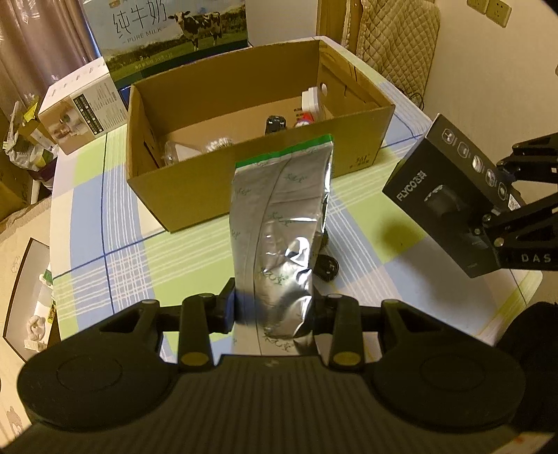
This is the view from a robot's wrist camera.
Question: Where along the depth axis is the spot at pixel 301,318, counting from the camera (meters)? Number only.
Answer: 0.113

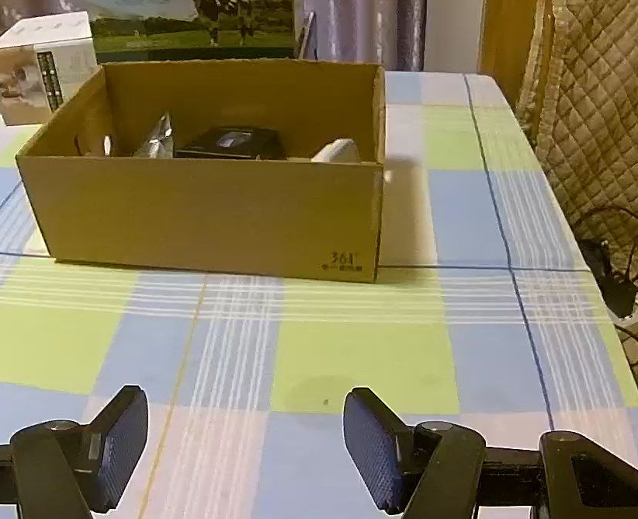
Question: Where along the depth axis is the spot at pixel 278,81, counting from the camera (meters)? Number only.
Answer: 0.657

